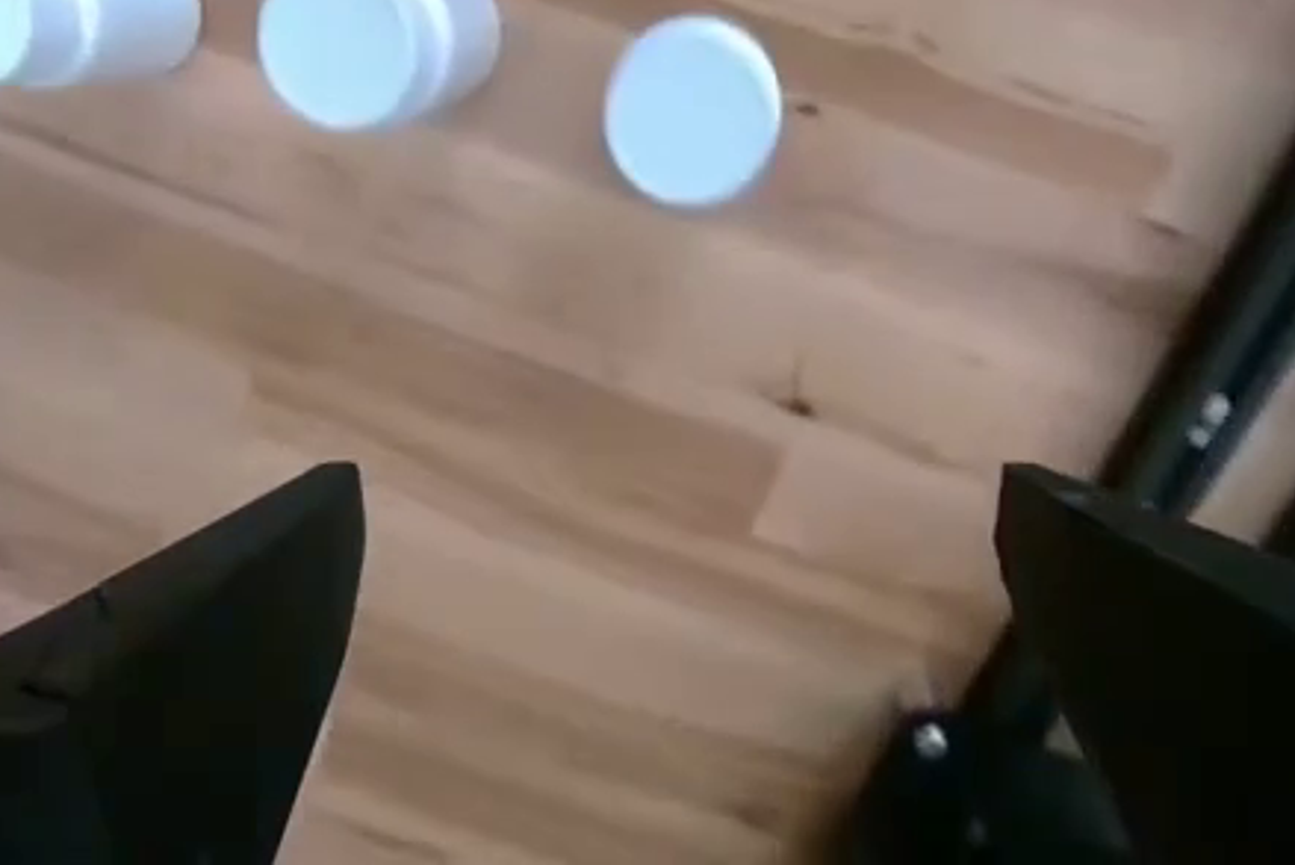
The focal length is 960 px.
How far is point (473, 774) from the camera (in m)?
0.358
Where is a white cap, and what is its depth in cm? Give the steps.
Position in the image: (694, 98)
Edge pixels: (606, 112), (780, 112)
Size in the image = 780 - 606 = 174 px
Actual size ≈ 3.6 cm
Distance = focal length * actual size / size in the image = 960 * 3.6 / 174 = 19.9 cm
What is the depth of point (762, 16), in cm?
25.5
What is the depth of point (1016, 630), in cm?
30.4
